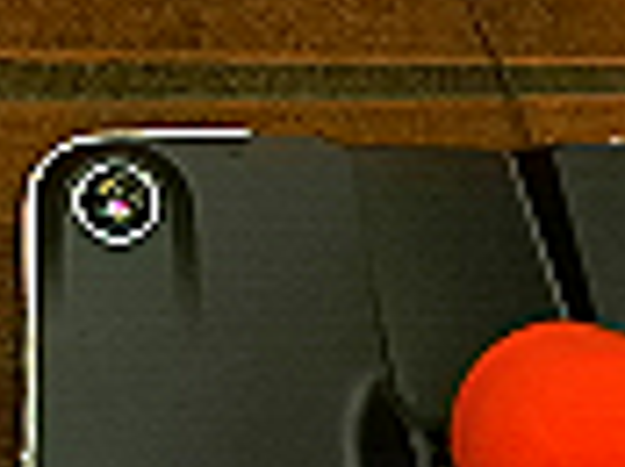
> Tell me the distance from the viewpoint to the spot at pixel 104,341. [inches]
16.7 in or so.
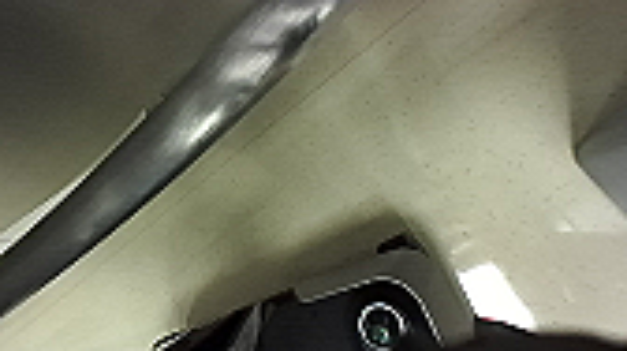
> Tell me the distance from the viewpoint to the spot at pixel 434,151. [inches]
26.9 in or so.
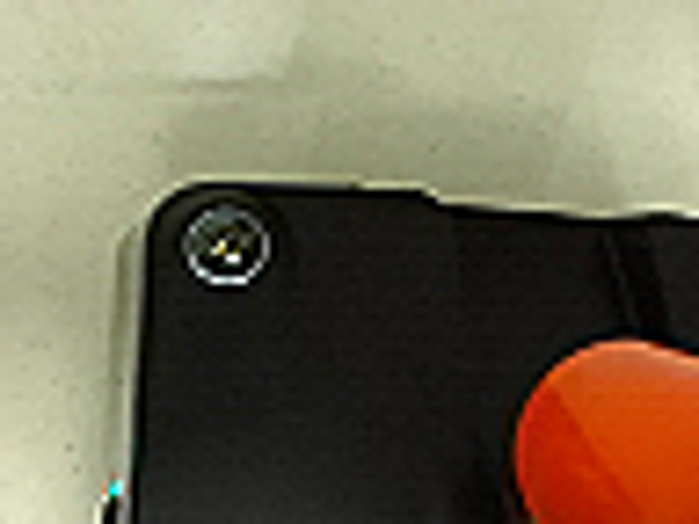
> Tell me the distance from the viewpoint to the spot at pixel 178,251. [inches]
18.1 in or so.
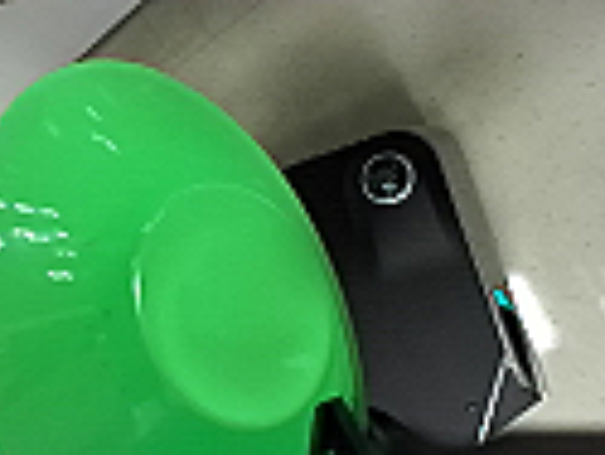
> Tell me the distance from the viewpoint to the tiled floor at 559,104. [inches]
26.4 in or so.
